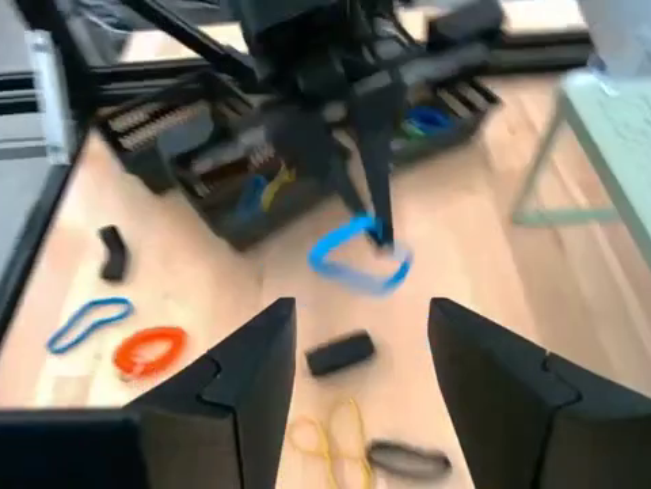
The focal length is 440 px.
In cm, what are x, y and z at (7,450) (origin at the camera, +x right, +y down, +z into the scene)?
(-2.4, 1.6, 3.3)

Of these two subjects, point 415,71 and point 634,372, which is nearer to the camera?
point 415,71

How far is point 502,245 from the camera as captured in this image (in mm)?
423

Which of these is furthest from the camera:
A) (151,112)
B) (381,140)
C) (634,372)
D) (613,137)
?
(151,112)

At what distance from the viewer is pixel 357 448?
326 millimetres

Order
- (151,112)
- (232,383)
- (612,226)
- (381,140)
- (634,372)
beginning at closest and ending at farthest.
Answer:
1. (232,383)
2. (381,140)
3. (634,372)
4. (612,226)
5. (151,112)

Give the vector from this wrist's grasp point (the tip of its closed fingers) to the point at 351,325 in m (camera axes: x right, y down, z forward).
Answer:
(0.012, 0.052, 0.275)

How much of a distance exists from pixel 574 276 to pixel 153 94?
1.590 ft

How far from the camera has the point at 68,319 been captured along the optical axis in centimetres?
40.5

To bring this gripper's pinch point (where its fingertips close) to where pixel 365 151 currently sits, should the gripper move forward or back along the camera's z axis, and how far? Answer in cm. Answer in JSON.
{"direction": "forward", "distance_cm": 10.7}

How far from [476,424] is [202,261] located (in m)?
0.382

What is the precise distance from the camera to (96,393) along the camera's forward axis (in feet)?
1.189

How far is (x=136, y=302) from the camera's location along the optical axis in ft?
1.347

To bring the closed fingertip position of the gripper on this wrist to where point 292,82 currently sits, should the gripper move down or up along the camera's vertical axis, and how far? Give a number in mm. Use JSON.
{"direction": "up", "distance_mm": 100}

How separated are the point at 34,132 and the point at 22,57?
0.631 metres

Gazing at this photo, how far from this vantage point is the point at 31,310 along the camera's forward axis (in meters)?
0.413

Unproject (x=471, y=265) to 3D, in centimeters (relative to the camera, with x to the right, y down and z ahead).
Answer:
(13.6, 2.0, 41.2)

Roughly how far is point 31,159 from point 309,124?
78.59 inches

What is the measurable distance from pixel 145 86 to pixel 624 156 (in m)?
0.556

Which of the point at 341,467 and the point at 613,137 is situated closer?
the point at 613,137

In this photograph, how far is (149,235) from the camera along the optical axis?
1.494ft

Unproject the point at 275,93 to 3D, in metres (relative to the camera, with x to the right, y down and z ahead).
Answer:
(-0.026, -0.079, 0.229)

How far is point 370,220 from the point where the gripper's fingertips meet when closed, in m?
0.111

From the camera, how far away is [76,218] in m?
0.477

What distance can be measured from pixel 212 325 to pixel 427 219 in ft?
0.764

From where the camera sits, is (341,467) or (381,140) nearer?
(381,140)

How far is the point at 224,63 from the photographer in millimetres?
545
